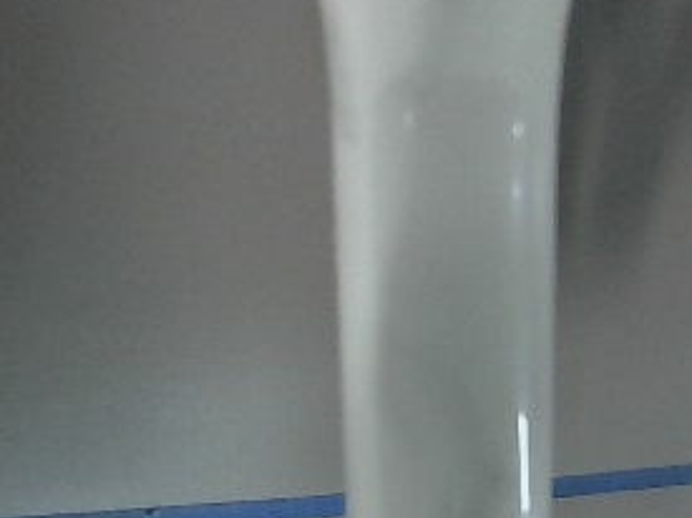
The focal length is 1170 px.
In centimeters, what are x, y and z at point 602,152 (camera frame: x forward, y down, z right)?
(22.5, -2.1, 5.0)

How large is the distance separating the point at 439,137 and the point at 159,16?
0.292 ft

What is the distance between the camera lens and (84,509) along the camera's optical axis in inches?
11.26

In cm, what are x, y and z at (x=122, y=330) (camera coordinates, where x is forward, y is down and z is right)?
(24.4, 1.5, -4.7)

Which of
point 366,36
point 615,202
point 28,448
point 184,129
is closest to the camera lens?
point 366,36

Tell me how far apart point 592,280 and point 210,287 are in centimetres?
8.1

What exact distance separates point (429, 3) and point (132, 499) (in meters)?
0.203

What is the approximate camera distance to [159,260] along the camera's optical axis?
23.1 centimetres

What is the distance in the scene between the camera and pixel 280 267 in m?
0.237

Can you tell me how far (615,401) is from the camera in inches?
11.05

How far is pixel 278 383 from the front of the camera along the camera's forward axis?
0.858ft

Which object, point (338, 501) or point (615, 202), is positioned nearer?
point (615, 202)

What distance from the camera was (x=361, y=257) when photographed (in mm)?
126

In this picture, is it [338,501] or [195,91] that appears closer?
[195,91]

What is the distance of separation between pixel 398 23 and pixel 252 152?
0.106 meters

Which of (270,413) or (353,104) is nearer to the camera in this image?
(353,104)

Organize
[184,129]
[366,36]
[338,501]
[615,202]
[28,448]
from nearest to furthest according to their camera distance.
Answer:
[366,36], [184,129], [615,202], [28,448], [338,501]

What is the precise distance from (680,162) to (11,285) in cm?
13.4

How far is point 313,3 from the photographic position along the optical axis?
0.195 meters

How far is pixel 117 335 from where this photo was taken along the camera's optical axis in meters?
0.245

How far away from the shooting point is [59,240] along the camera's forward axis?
22.5 centimetres

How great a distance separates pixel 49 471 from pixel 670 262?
0.489 ft

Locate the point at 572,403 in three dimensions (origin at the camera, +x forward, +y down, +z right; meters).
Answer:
(0.279, 0.034, 0.054)
